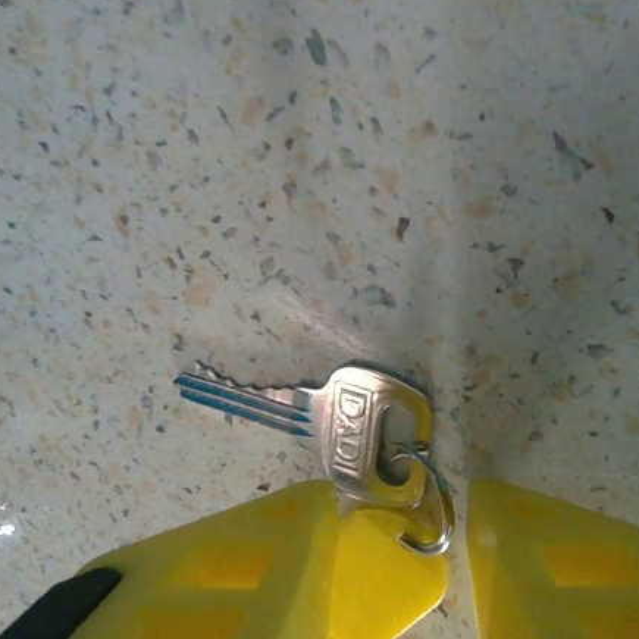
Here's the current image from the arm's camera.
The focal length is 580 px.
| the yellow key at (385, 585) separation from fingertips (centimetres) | 2 |
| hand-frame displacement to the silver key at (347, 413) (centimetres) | 1 left, 1 up, 1 forward |
